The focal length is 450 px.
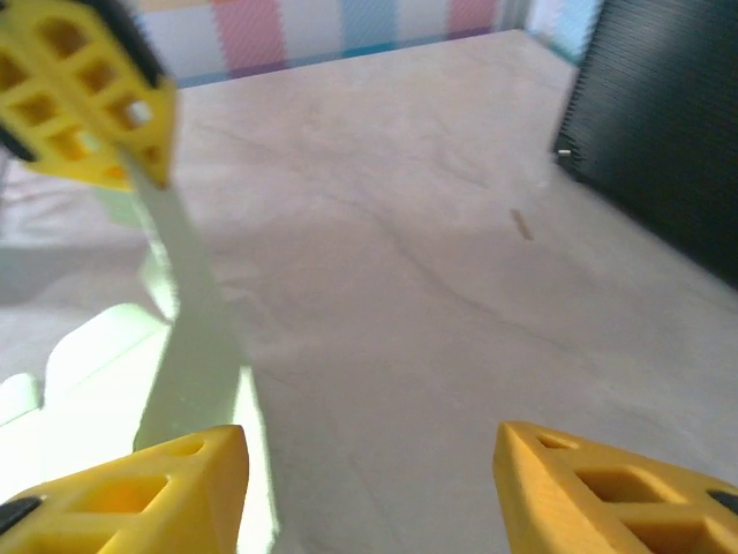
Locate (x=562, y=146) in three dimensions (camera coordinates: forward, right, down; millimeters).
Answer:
(432, 190, -127)

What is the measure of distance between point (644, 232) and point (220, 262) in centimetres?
37.5

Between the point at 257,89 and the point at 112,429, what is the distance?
0.452 metres

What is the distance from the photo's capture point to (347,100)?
0.561m

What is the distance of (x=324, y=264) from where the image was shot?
38.7cm

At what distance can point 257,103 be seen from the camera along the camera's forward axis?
56.4 centimetres

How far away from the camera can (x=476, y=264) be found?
38.3 centimetres

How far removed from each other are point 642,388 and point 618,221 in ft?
0.561

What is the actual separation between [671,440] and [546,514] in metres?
0.279

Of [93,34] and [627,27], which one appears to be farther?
[627,27]

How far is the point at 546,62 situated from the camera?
0.620 m

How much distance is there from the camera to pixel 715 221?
1.109ft

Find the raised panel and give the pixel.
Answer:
(190, 324)

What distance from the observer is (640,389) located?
30.6cm

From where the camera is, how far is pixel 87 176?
145 millimetres

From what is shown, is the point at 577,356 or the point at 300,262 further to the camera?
the point at 300,262

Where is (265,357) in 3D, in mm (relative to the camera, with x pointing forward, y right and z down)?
(329, -71, 57)

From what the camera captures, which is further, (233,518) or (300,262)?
(300,262)
